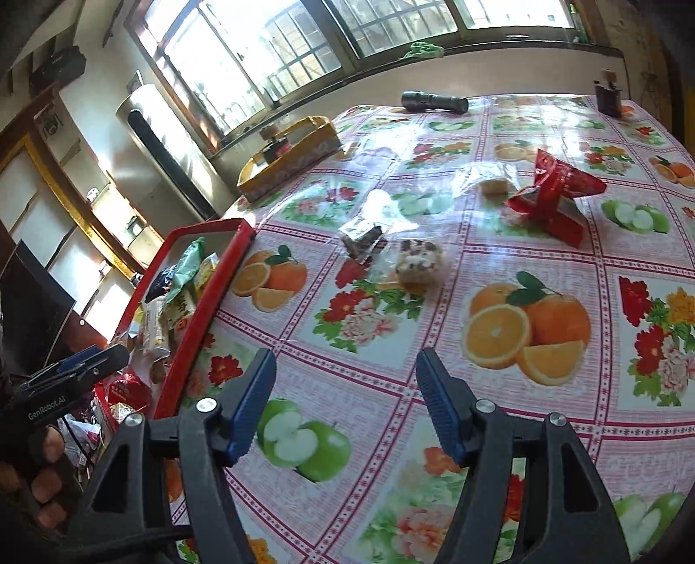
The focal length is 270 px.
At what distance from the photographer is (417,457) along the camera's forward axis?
122 millimetres

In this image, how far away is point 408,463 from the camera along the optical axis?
12.1 centimetres

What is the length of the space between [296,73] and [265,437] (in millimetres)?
1854

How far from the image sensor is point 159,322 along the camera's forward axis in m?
0.241

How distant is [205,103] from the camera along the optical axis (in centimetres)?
154.6

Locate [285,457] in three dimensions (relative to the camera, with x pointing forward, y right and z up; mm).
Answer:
(153, -41, -117)

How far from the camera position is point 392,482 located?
0.384 ft

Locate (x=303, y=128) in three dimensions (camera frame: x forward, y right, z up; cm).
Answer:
(57.5, -10.1, 39.0)

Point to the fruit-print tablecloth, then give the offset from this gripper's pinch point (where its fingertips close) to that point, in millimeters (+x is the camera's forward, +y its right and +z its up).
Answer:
(500, 278), offset (39, 110, 42)

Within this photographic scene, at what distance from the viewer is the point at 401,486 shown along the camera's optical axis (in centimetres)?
11.3

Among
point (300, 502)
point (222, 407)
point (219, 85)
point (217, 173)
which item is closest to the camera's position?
point (222, 407)

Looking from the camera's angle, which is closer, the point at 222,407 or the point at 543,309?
the point at 222,407

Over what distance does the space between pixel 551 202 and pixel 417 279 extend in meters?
0.128

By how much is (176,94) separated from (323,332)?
2.277 metres

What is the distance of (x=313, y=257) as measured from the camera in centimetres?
27.4

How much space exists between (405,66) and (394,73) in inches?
2.70

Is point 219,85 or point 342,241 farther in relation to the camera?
point 219,85

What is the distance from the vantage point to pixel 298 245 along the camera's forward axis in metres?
0.290
